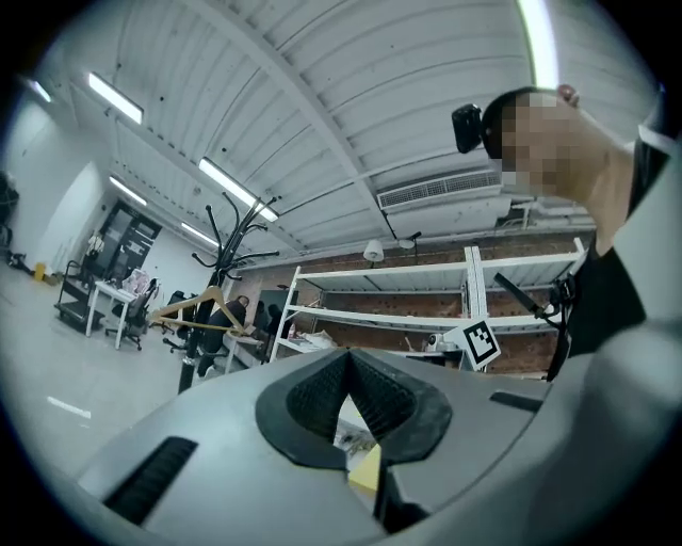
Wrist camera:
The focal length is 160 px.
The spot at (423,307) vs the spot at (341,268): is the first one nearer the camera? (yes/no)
yes
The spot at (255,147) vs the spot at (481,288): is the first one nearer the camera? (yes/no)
no
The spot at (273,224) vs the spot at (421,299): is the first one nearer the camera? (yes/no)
no
